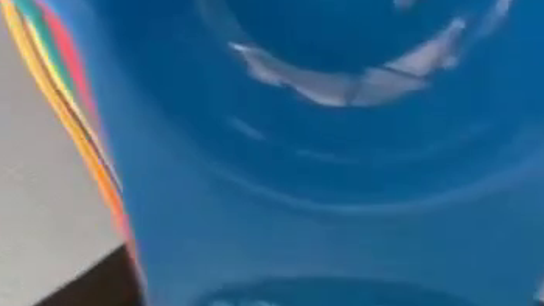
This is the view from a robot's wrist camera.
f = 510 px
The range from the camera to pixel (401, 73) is 0.119 m.
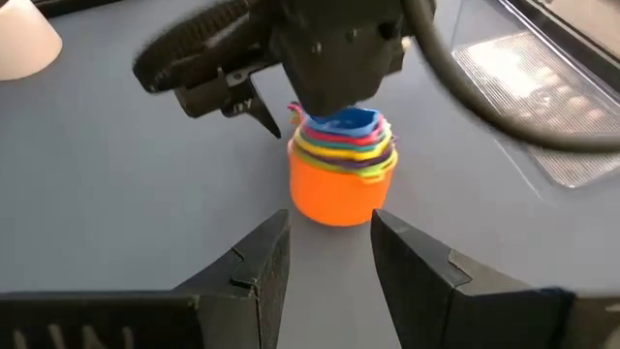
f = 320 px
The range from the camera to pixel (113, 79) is 0.384 m.
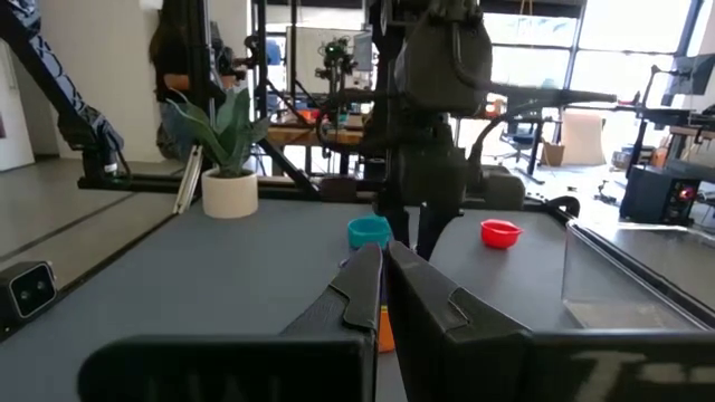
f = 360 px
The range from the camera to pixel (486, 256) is 0.547 m.
